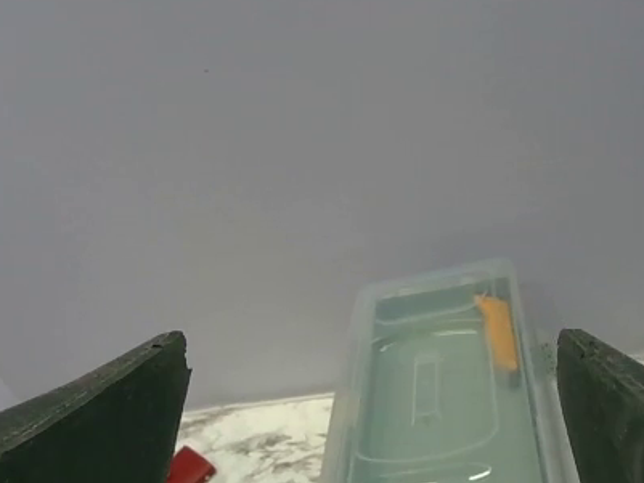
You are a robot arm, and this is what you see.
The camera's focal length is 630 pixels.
Query: Work out how far the surface at x=607, y=68 is from the surface at x=196, y=92. Reply in plain English.
Result: I'd say 44.9 centimeters.
Query: Looking at this photo, what's the depth of the surface at x=558, y=435? Reply in plain English.
Result: Depth: 54.2 centimeters.
Query: Is the surface at x=537, y=466 more in the foreground than the surface at x=607, y=68?
Result: yes
Query: The surface at x=281, y=114 is how far from the surface at x=558, y=435? Reply in plain English.
Result: Around 45.0 centimeters.
Query: What's the distance from my viewpoint to the surface at x=281, y=114? Reply in plain English.
Result: 73.0 centimeters or so.
